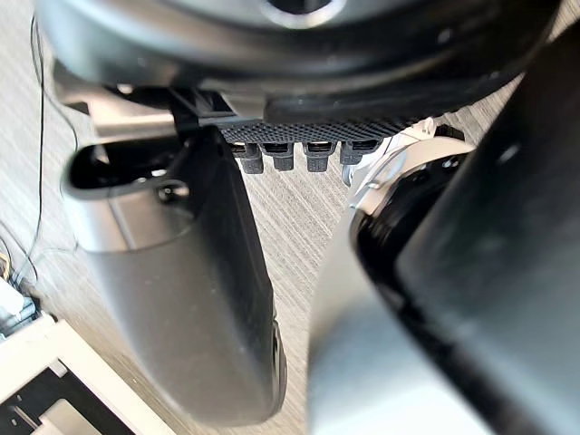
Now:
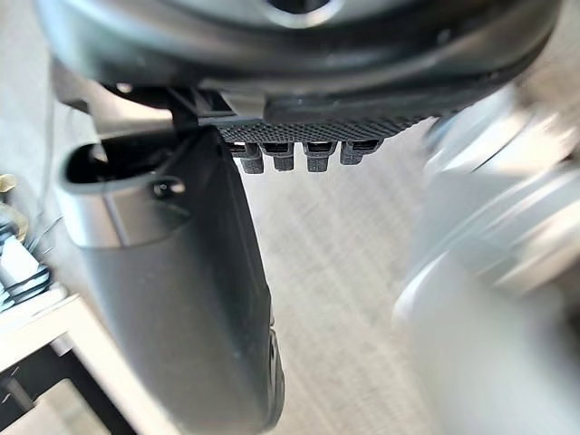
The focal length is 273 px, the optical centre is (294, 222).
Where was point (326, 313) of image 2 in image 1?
[288, 318]
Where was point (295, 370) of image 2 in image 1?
hidden
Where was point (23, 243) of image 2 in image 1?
[7, 280]
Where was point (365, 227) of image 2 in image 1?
[309, 246]
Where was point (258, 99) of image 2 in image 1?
on the gripper
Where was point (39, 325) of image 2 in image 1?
[33, 354]
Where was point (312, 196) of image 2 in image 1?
[263, 223]
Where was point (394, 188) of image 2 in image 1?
[327, 214]
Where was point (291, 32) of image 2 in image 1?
on the gripper
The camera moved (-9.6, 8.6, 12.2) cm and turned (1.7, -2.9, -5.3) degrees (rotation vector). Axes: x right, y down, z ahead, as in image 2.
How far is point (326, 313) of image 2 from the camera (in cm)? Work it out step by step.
Same point in image 1: (288, 318)
Lens distortion: small
Corrected for the turn = (288, 318) rotated by (-1.7, 2.9, 5.3) degrees = (292, 327)
Disparity in x = 292 - 326 = -34 px
Pixels from centre = 292 - 294 = -2 px
Depth = (focal length * move right - pixels from centre * move ahead) / disparity = (273 * (-9.6) - (-2) * 12.2) / (-34) = (-2620.8 - (-24.4)) / (-34) = -2596.4 / (-34) = 76.4 cm
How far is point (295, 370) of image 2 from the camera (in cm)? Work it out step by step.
Same point in image 1: hidden, so can't triangulate
Estimated depth: about 86.9 cm
